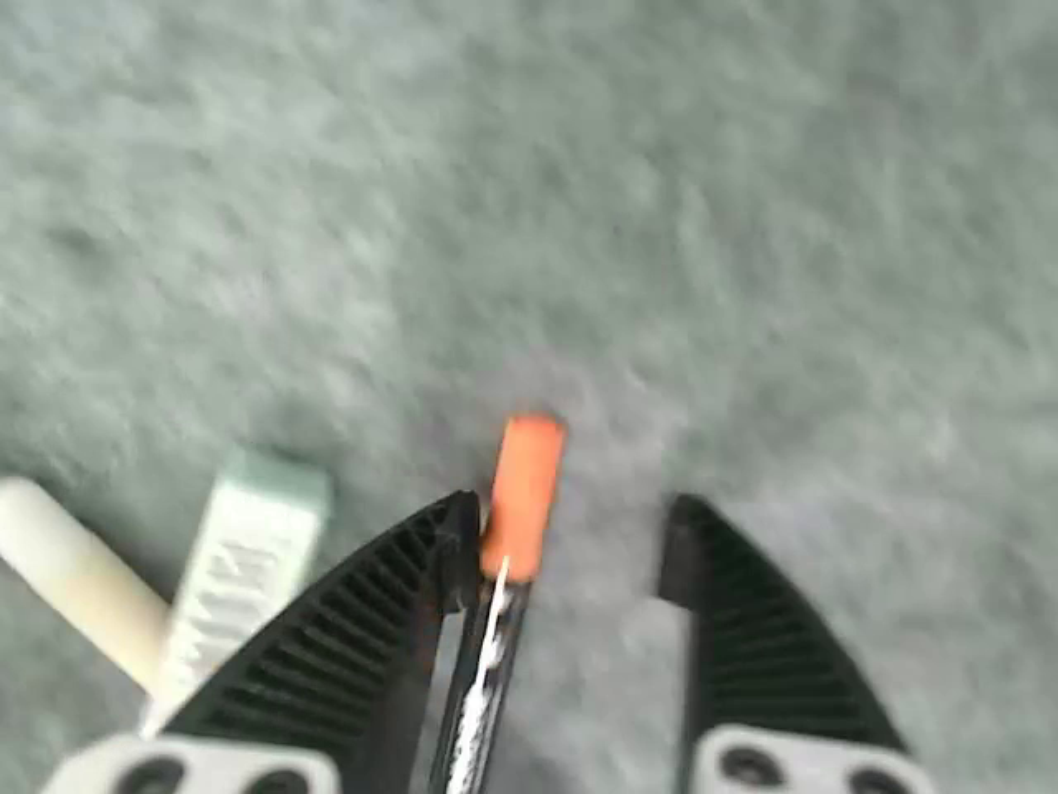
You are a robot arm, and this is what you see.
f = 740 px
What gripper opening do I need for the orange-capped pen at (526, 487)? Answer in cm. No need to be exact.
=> roughly 1 cm
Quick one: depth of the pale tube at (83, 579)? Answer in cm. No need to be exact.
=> The camera is 12 cm from the pale tube at (83, 579).
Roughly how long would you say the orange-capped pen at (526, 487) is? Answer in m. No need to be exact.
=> It's about 0.03 m long.
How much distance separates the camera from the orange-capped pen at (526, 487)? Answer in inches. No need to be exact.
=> I'd say 5 in.
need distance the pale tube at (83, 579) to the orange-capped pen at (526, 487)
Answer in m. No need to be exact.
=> About 0.08 m apart.
